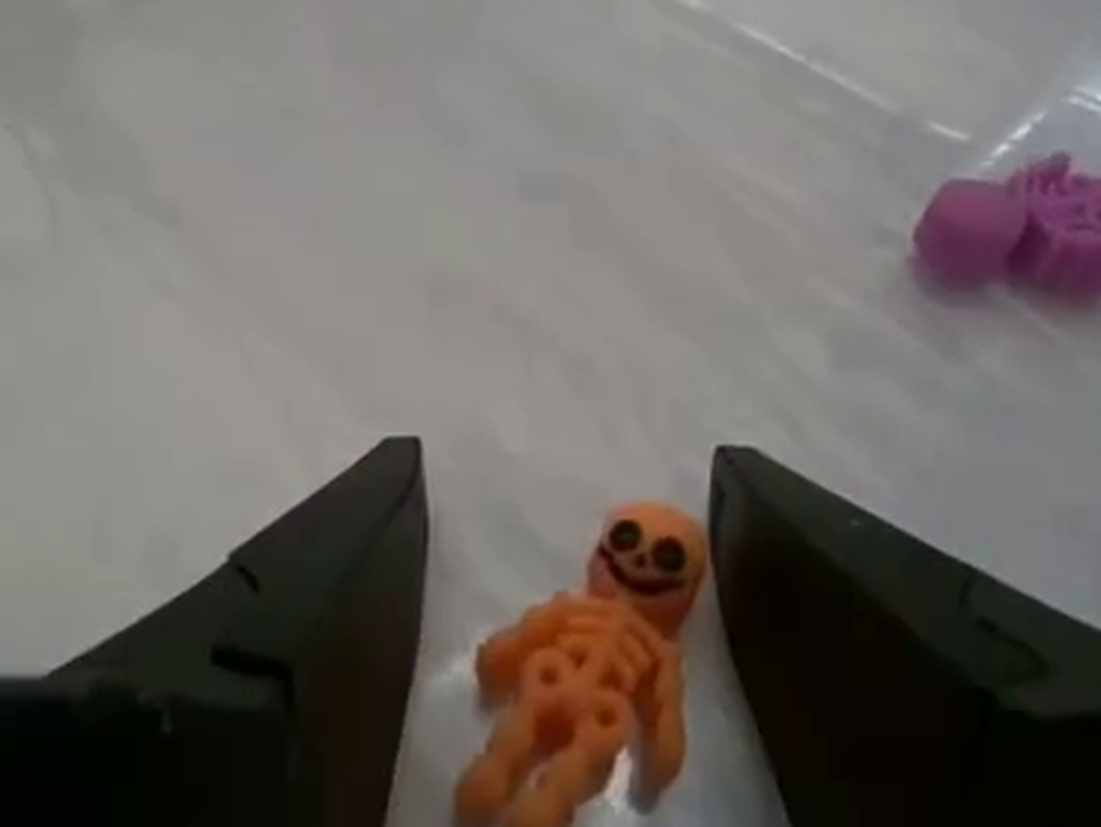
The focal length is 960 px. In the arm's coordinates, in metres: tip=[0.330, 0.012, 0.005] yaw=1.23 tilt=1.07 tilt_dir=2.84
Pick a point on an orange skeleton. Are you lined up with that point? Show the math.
Orange skeleton: at (589, 658)
Going straight down, the gripper lands at: (570, 522)
Gap right in the picture ≈ 0.001 m
Gap up in the picture ≈ -0.020 m
Picture right, in the arm's axes = (cos(yaw), sin(yaw)) = (cos(1.23), sin(1.23)) = (0.334, 0.942)
Picture up, in the arm's axes = (-sin(yaw), cos(yaw)) = (-0.942, 0.334)
Move = gap right × picture right + gap up × picture up = 0.001 × (0.334, 0.942) + (-0.020) × (-0.942, 0.334) = (0.019, -0.006) m
New position = tip + move = (0.330, 0.012) + (0.019, -0.006) = (0.349, 0.006) m
Length of the move = √(0.019² + (-0.006)²) = 0.01992 m
Lined up (within 0.02 m)? 0.01992 < 0.02, so yes
